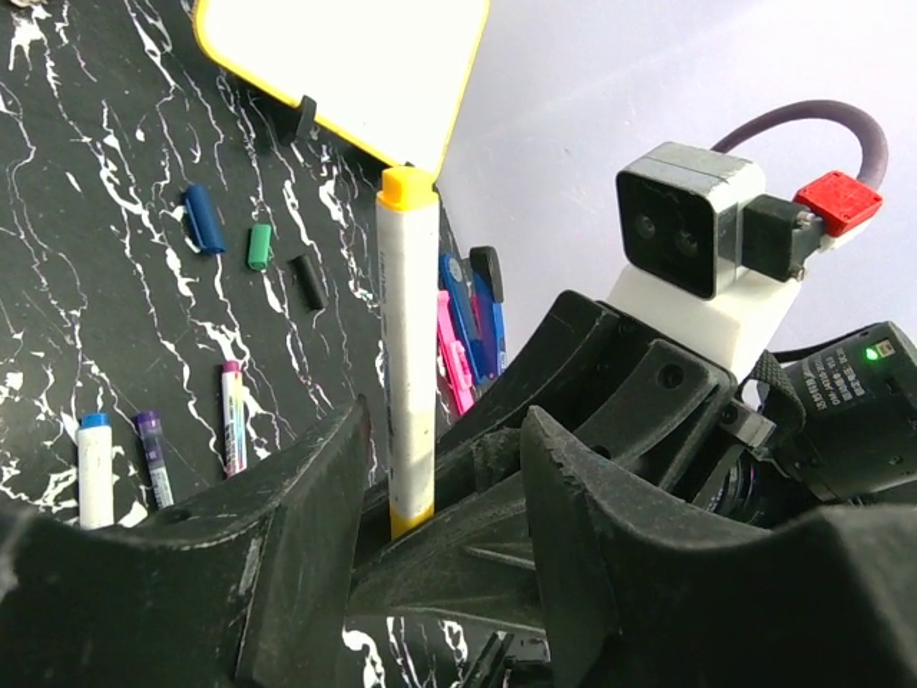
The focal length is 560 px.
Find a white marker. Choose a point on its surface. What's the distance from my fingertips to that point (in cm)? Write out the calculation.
Where the fingertips would meet: at (441, 419), depth ≈ 14.9 cm
White marker: at (406, 201), depth ≈ 11.2 cm
Forward = object depth − fingertip depth = 11.2 − 14.9 = -3.7 cm
Right of the fingertips ≈ -0.7 cm
Down from the fingertips ≈ -4.8 cm
Straight-line distance = √(forward² + right² + down²) = √((-3.7)² + (-0.7)² + (-4.8)²) = 6.1 cm
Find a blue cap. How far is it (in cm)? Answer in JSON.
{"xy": [96, 419], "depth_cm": 25.0}
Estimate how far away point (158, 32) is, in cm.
35.6
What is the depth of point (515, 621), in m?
0.173
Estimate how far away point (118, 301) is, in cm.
28.3
